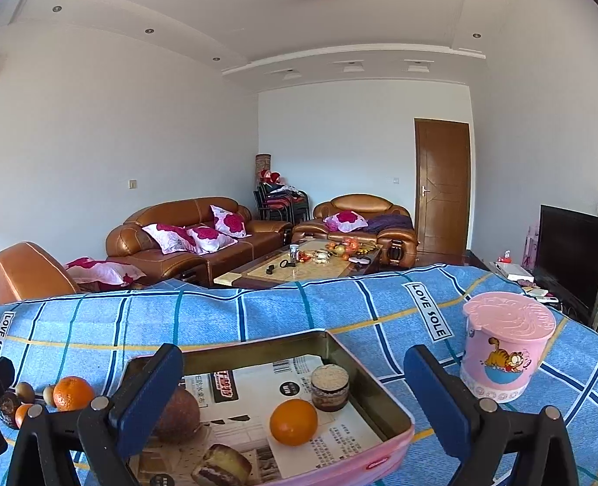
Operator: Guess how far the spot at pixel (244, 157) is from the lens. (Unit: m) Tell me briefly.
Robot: I'd say 4.11 meters.
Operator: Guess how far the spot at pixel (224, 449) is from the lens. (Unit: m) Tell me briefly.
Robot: I'd say 0.13 meters.
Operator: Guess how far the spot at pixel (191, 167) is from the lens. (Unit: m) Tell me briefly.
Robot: I'd say 3.07 meters.
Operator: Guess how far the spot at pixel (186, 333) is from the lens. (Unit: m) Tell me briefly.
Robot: I'd say 0.27 meters.
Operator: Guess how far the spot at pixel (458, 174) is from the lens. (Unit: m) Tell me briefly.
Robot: I'd say 3.56 meters.
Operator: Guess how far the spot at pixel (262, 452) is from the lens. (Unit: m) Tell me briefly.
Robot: I'd say 0.15 meters.
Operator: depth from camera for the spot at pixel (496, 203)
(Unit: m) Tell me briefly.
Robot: Estimated at 2.75 meters.
